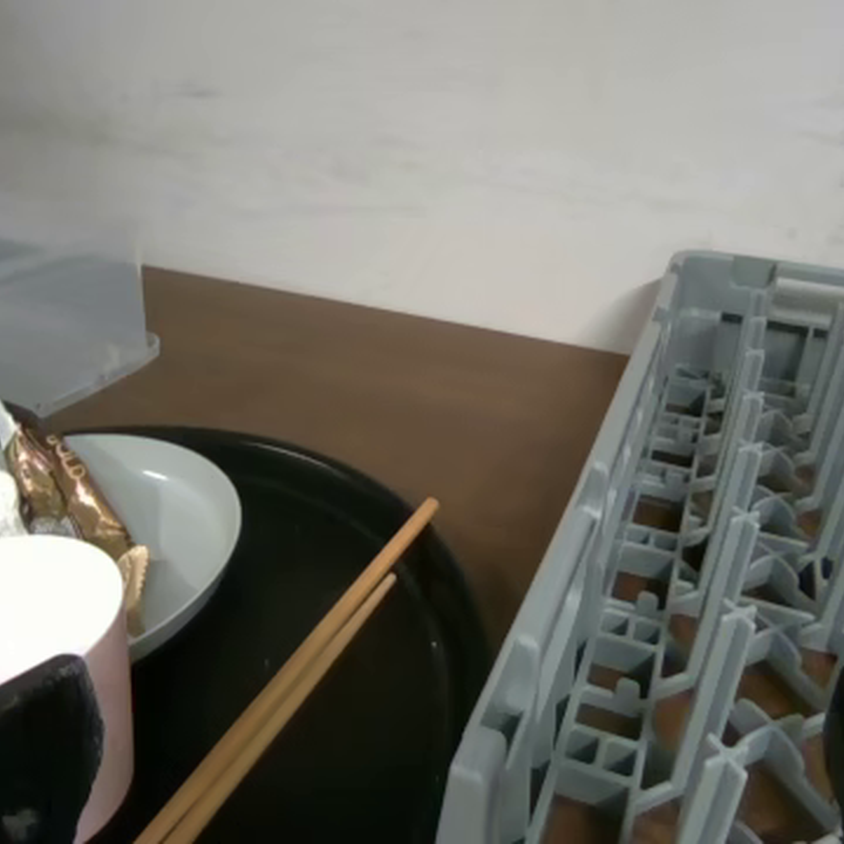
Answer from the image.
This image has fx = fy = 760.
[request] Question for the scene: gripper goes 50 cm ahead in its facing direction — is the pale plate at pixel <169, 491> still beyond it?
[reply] Nope.
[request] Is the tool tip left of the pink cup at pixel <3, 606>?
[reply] Nope.
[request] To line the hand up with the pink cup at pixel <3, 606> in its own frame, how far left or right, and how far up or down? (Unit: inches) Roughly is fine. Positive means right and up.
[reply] [-6, -4]
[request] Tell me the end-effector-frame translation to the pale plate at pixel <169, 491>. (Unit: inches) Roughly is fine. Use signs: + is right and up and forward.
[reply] [-6, -5, 11]
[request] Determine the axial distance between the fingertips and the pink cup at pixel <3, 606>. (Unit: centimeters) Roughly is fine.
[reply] 13
